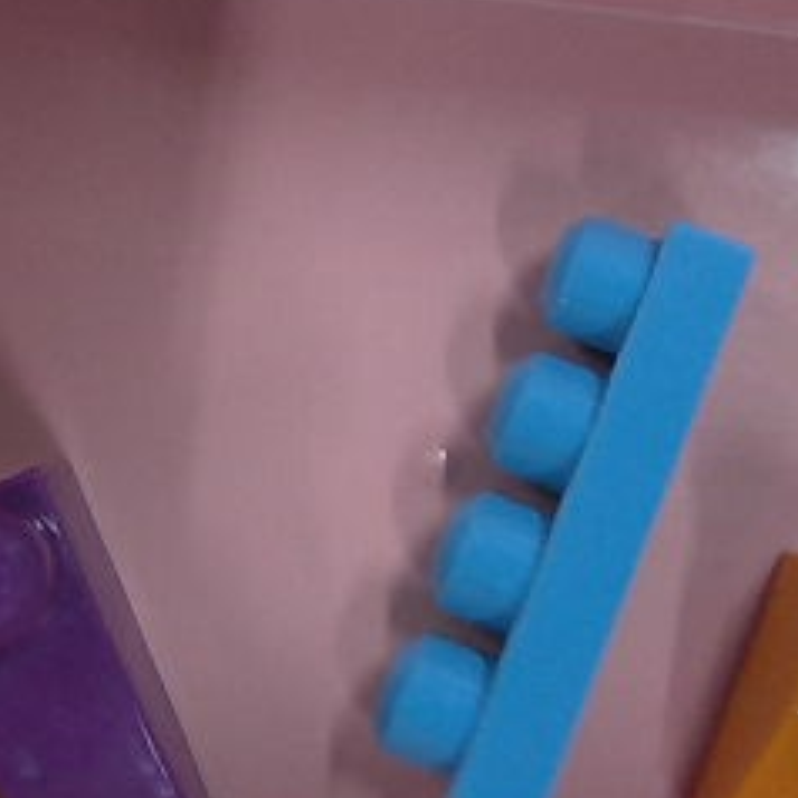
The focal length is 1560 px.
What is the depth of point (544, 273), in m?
0.357
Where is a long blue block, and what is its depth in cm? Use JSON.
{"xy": [642, 300], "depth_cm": 32.8}
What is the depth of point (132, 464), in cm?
34.5
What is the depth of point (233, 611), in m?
0.344
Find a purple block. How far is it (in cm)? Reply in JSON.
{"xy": [8, 581], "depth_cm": 28.5}
